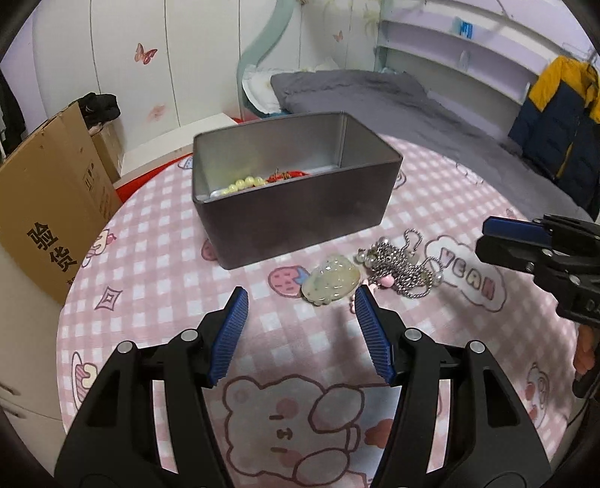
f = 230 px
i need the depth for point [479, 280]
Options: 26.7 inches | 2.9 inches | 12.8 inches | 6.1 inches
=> 6.1 inches
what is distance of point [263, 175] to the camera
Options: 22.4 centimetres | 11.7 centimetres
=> 22.4 centimetres
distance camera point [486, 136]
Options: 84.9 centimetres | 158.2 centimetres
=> 84.9 centimetres
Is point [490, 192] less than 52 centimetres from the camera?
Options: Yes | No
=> Yes
